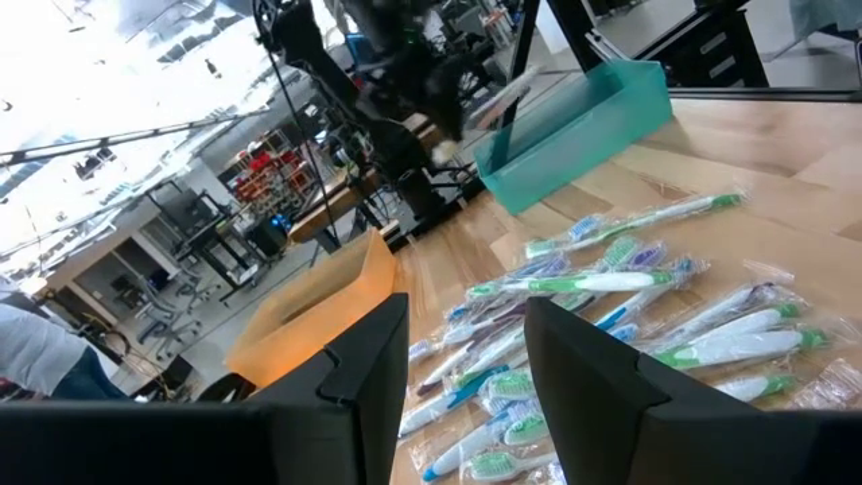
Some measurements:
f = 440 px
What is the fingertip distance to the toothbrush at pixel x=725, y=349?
209 mm, roughly.
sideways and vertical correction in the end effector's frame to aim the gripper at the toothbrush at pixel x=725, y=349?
Move 154 mm to the right and 83 mm down.
